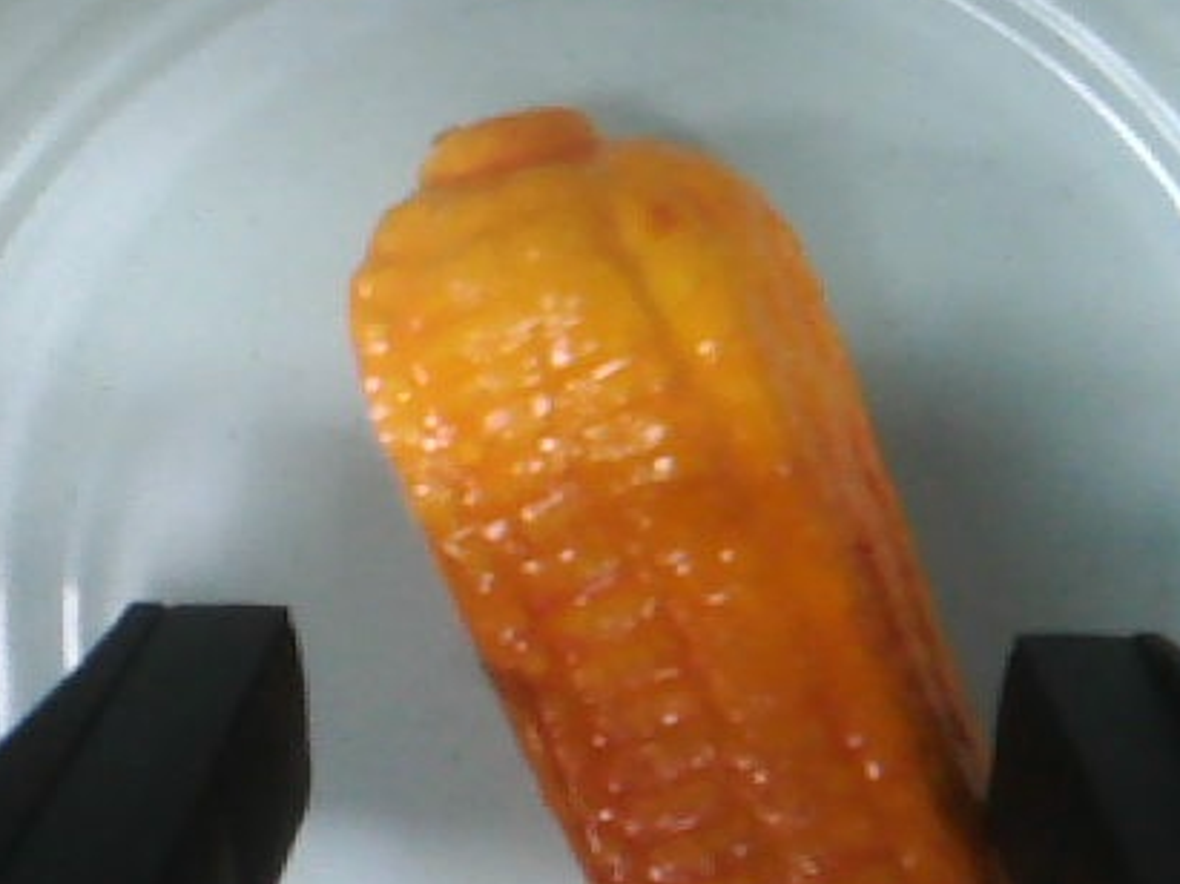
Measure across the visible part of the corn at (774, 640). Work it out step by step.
Actual size ≈ 3.8 cm
Opposite edges: (520, 745), (921, 580)
Size in the image = sqrt((921 - 520)^2 + (745 - 580)^2) = 434 px
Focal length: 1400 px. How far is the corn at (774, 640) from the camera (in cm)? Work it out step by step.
Distance = focal length * actual size / size in the image = 1400 * 3.8 / 434 = 12.3 cm
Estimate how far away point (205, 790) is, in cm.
8.9
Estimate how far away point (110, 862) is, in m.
0.081
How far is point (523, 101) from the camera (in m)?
0.151
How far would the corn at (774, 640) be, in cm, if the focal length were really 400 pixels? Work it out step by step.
Distance = focal length * actual size / size in the image = 400 * 3.8 / 434 = 3.5 cm
